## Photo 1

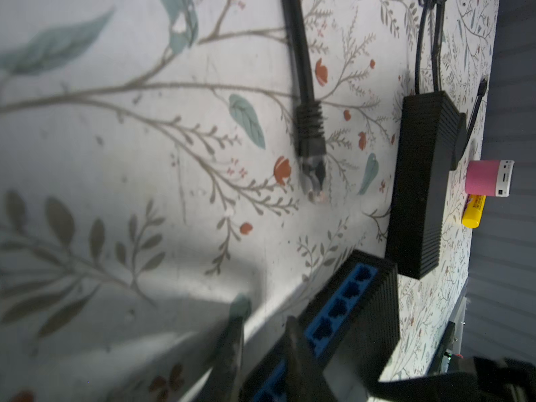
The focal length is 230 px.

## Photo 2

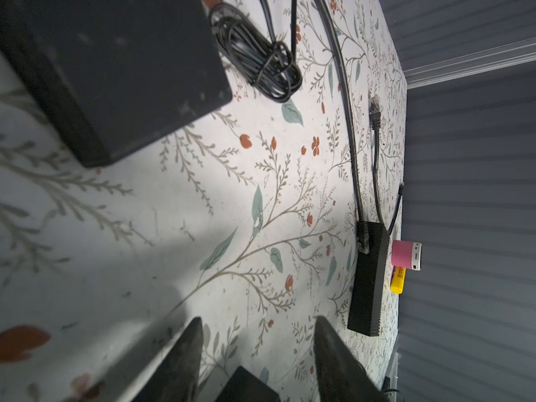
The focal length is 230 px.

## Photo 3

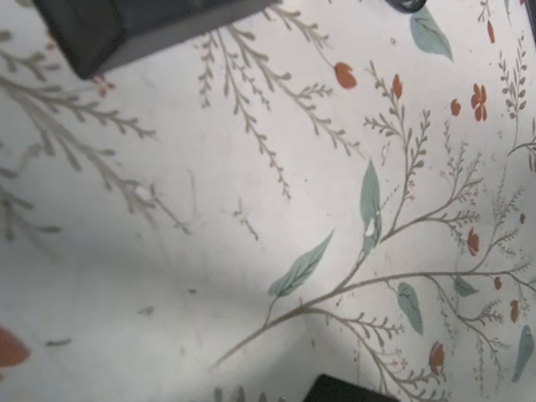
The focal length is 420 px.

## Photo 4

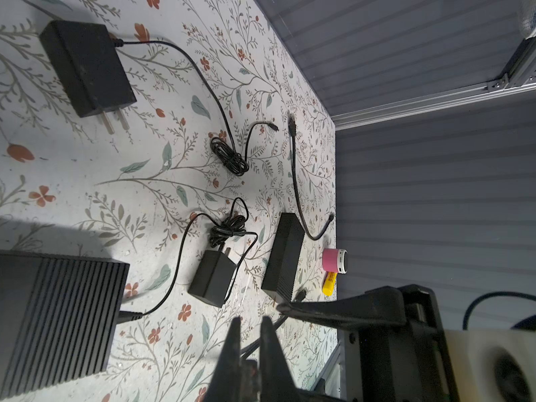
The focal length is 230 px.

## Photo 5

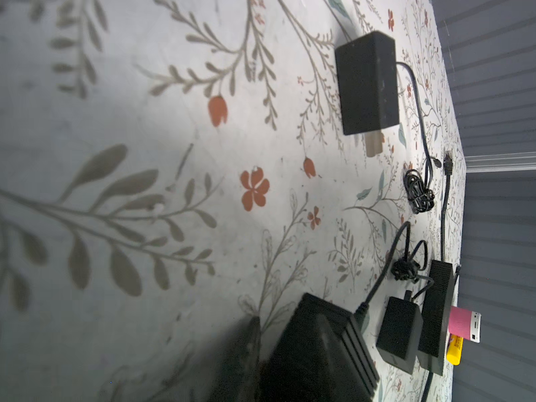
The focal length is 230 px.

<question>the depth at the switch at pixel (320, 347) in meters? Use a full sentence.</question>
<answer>By my estimate, the switch at pixel (320, 347) is 0.076 m from the camera.</answer>
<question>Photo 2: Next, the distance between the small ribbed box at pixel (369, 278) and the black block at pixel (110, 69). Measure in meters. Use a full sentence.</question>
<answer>The segment joining the small ribbed box at pixel (369, 278) and the black block at pixel (110, 69) has a length of 0.335 m.</answer>
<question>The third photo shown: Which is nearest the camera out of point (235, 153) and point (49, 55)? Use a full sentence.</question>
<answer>Comparing point (235, 153) with point (49, 55), the nearer to the camera is point (49, 55).</answer>
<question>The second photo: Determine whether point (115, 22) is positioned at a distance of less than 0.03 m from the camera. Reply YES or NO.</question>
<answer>NO</answer>
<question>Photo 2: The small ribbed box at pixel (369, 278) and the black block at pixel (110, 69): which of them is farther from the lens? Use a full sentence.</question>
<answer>Between the small ribbed box at pixel (369, 278) and the black block at pixel (110, 69), the object deeper in the scene is the small ribbed box.</answer>
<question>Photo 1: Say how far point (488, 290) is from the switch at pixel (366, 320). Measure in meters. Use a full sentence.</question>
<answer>The 3D distance between point (488, 290) and the switch at pixel (366, 320) comes to 0.732 m.</answer>
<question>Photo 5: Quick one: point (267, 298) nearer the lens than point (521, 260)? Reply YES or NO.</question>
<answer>YES</answer>
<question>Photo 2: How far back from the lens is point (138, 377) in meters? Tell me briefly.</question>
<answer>The z-distance from the camera to point (138, 377) is 0.084 m.</answer>
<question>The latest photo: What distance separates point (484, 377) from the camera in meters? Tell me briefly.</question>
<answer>The distance between the lens and point (484, 377) is 0.571 m.</answer>
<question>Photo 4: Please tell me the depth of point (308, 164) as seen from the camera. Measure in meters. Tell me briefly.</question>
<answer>The depth of point (308, 164) is 0.579 m.</answer>
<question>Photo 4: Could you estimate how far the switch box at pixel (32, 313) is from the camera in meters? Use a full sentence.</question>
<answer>Seen from the camera, the switch box at pixel (32, 313) lies at a depth of 0.112 m.</answer>
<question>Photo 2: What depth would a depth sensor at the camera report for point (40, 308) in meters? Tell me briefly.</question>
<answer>Point (40, 308) appears at a camera distance of 0.061 m.</answer>
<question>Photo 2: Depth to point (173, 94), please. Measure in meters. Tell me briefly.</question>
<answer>Point (173, 94) sits 0.064 m from the camera.</answer>
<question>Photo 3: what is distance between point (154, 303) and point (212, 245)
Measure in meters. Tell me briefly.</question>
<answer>The Euclidean distance from point (154, 303) to point (212, 245) measures 0.018 m.</answer>
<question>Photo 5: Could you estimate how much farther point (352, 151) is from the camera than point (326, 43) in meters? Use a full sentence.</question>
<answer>Seen from the camera, point (352, 151) lies further off than point (326, 43) by about 0.026 m.</answer>
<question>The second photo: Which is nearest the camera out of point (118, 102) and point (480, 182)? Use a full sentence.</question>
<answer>Looking at point (118, 102) and point (480, 182), the camera sits closer to point (118, 102).</answer>
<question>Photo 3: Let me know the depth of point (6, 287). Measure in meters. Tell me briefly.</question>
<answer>The camera is separated from point (6, 287) by 0.077 m.</answer>
